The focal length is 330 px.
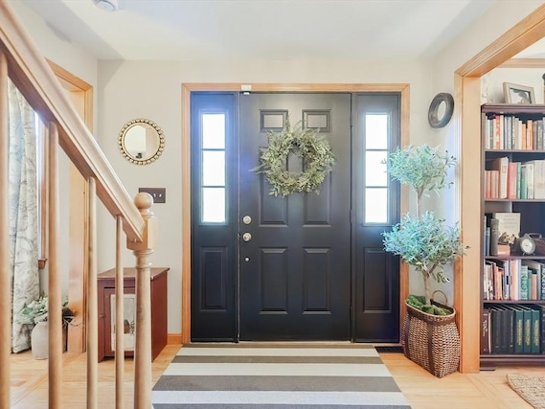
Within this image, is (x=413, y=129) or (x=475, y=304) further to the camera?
(x=413, y=129)

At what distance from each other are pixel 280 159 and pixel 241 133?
1.33 feet

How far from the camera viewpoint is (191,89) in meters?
2.81

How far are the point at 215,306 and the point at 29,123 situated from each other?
214 centimetres

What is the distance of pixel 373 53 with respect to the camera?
2.64m

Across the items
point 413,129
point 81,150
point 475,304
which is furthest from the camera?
point 413,129

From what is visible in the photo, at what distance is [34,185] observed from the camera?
2.76 meters

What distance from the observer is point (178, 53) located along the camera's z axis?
2.67m

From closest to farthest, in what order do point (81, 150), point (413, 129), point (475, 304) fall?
point (81, 150) → point (475, 304) → point (413, 129)

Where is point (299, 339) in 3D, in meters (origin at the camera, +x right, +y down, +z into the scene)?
(0.23, 1.16, 2.81)

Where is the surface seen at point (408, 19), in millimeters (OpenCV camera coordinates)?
(901, -1224, 2162)

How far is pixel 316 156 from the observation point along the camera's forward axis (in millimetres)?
2698

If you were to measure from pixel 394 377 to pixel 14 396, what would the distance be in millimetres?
2446

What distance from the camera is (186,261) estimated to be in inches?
111

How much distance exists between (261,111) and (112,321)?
6.55 ft

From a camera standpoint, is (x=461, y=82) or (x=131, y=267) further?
(x=131, y=267)

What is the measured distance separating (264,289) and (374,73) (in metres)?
2.06

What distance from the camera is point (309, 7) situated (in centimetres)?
203

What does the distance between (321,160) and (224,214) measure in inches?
36.8

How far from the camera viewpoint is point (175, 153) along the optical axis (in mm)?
2813

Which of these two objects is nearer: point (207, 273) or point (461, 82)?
point (461, 82)

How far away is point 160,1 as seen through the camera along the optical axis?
1.98 metres

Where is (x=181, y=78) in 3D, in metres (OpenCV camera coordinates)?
(-0.78, -1.08, 2.81)
